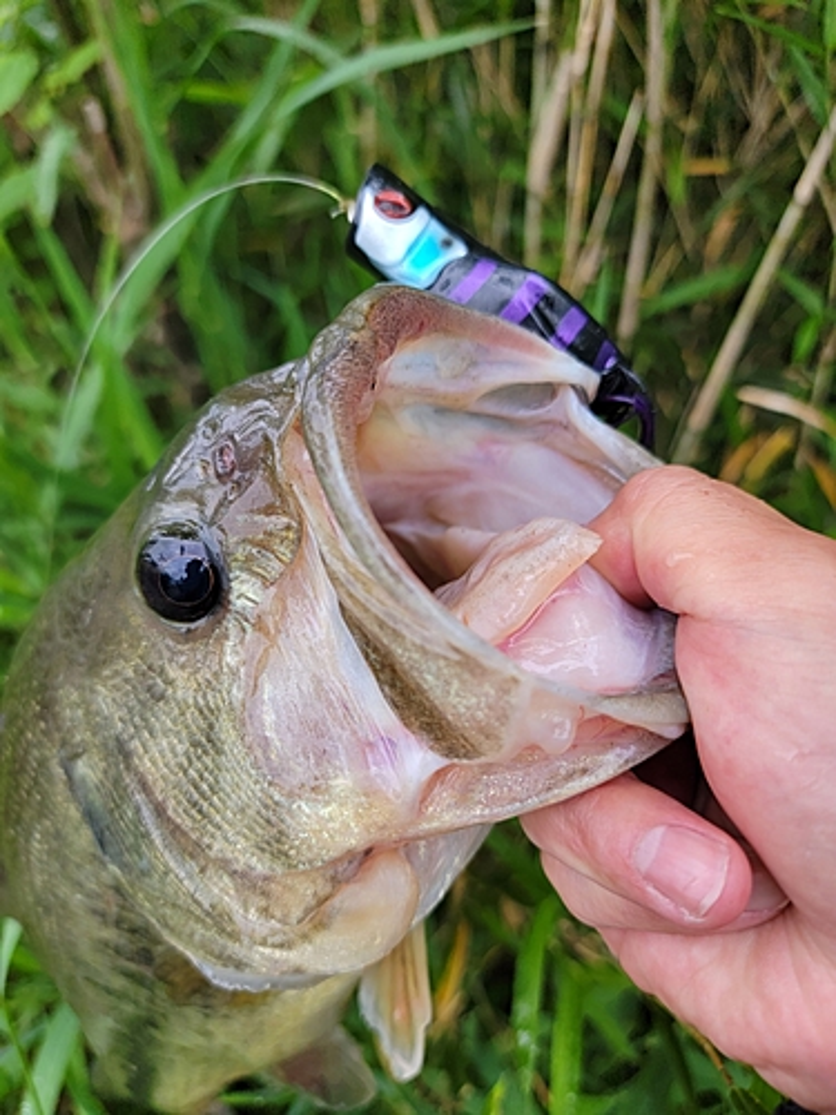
distance from the topwater popper lure at (487,286) to the point at (618,745), in mm? about 73 millimeters
Distance of the topwater popper lure at (487,286) from the lens, in mm? about 232 millimeters
Range to the point at (480,348), in mm? about 212 millimeters
How far into the scene is the point at (228,647), counting from the camera, in mm? about 212 millimeters
Please compute the straight-line distance between the point at (480,348) and the point at (228,647). Report lengths in mm. about 54 millimeters
what is distance of the point at (618,745) to the camera
Report lengths in mm. about 208 millimeters
